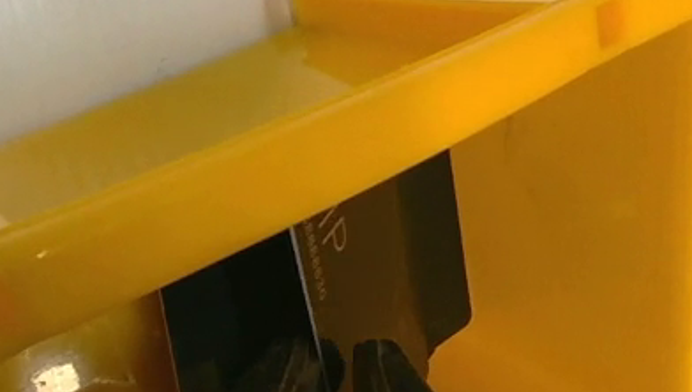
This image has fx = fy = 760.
What is the distance between the camera and point (544, 152)? Answer in a sentence.
Point (544, 152) sits about 0.157 metres away.
Distance of point (318, 322) from the lens? Tell me briefly.
0.152 metres or so.
Give me the range from the camera to point (565, 196). Tell me briefly.
Close to 0.157 metres.
